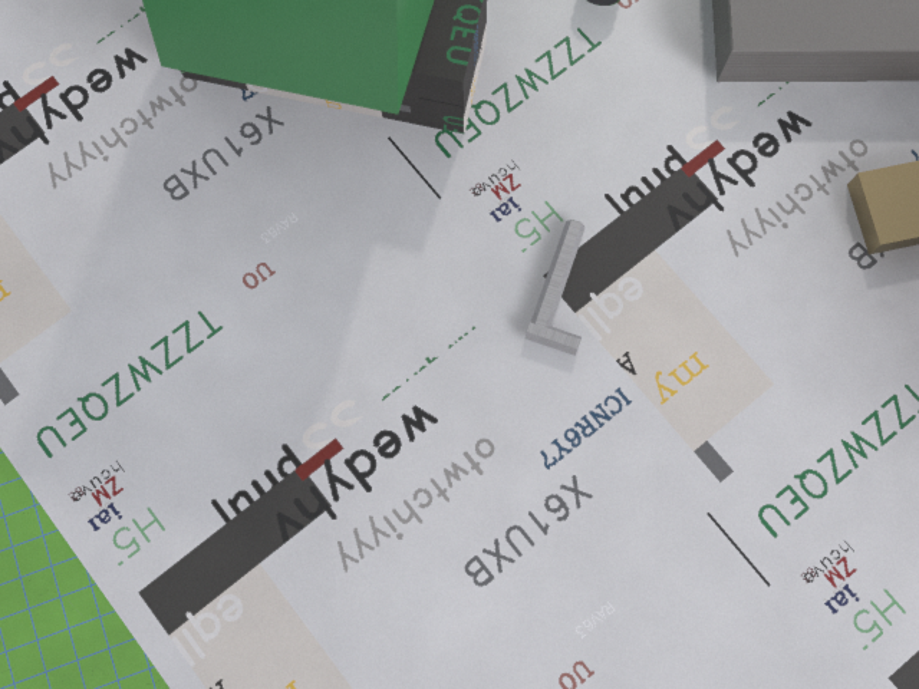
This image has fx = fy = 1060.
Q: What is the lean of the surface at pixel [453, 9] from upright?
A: 90°
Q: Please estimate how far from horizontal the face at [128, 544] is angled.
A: 0°
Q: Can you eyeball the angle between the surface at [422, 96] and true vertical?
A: 0°
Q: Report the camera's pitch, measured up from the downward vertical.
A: 13°
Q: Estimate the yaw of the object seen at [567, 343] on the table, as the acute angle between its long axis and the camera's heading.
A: 22°
